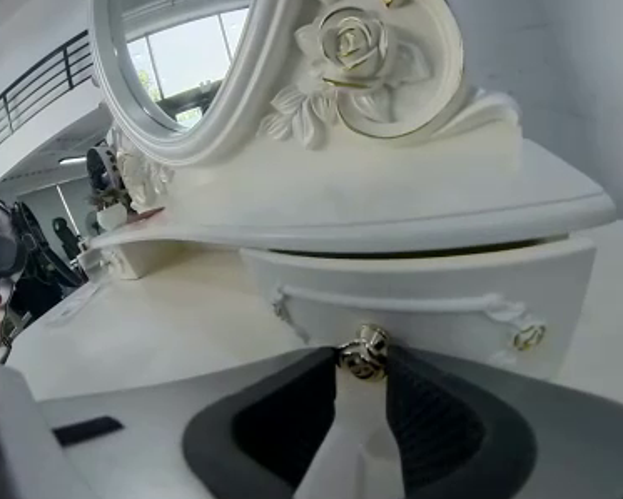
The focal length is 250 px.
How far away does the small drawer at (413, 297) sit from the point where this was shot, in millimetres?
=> 93 millimetres
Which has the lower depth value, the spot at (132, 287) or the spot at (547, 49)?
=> The spot at (547, 49)
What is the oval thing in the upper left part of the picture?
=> A mirror in a white frame
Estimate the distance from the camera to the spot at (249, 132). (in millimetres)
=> 270 millimetres
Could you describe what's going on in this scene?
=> A gripper is holding or closing around the ornate metal knob of a white drawer on a decorative dressing table. Above the drawer are a carved rose with gold trim and a framed mirror. A balcony railing and some dark equipment are visible in the background on the left.
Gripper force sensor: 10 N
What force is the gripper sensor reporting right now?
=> The gripper force sensor reads 10 N.
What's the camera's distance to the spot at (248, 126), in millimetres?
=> 261 millimetres
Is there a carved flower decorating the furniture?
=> Yes, there is a carved rose on it.
